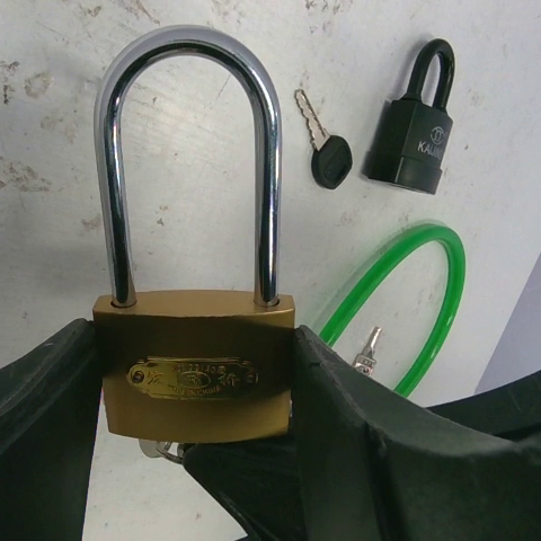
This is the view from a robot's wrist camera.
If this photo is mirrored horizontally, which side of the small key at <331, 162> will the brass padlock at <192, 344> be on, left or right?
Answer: right
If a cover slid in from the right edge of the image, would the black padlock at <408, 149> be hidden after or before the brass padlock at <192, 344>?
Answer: before
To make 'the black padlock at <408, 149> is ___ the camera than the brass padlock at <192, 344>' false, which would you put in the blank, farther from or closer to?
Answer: closer to
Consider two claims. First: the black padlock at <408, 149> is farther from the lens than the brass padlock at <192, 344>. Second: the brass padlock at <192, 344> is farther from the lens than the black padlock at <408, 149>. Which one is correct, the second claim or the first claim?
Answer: the first claim
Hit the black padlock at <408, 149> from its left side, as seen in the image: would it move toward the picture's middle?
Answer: no
